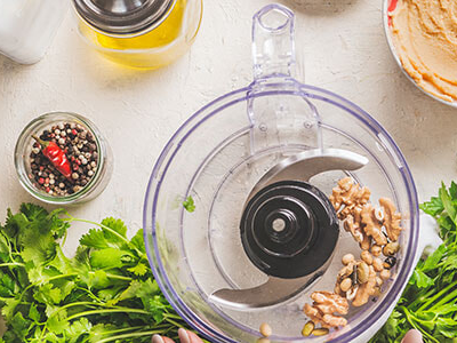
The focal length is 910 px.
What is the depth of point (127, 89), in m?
0.614
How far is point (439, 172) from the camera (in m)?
0.610
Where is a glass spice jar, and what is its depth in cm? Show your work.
Location: (74, 161)
Endpoints: (17, 141), (109, 177)
Size in pixels = √((109 − 17)² + (177 − 141)²) = 99 px
True size ≈ 6.4 cm
Depth = focal length × true size / size in pixels = 910 × 6.4 / 99 = 58.8 cm
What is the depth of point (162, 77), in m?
0.612
